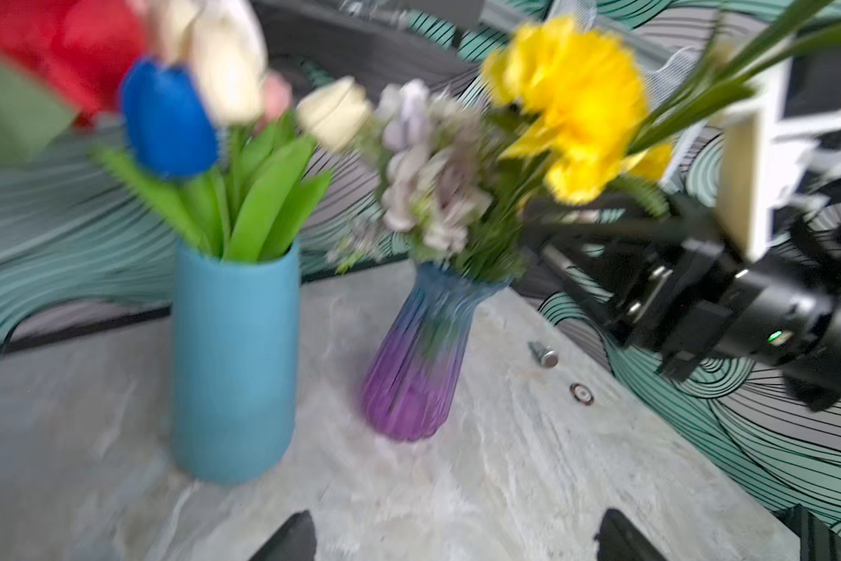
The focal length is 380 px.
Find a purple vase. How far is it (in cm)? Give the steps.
Position in the image: (412, 377)
Endpoints: (388, 332), (460, 365)
Span in the image = √((460 − 388)² + (365 − 332)²) = 79 px
True span ≈ 7.9 cm
Distance = focal length × true span / span in the image = 380 × 7.9 / 79 = 38.0 cm
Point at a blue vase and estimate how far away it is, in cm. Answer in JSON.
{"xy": [235, 302], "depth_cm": 23.8}
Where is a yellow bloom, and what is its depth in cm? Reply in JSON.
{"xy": [566, 72], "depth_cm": 14.8}
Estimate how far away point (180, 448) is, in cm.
32.1
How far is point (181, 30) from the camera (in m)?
0.174
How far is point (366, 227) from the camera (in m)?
0.260
